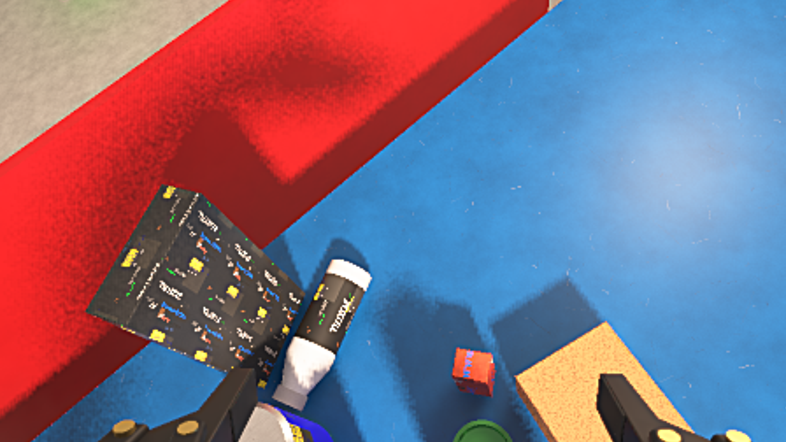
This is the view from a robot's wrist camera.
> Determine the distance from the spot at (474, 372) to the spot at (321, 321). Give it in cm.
15.3
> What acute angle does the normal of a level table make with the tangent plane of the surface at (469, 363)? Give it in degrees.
90
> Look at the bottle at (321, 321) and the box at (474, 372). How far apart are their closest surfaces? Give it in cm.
11.5
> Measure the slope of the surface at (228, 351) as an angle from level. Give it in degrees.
90
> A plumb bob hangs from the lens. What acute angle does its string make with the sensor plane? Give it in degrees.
59
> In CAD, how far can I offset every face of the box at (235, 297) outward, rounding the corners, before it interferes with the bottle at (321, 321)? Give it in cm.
2.0
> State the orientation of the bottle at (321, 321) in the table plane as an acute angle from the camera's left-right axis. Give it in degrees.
66
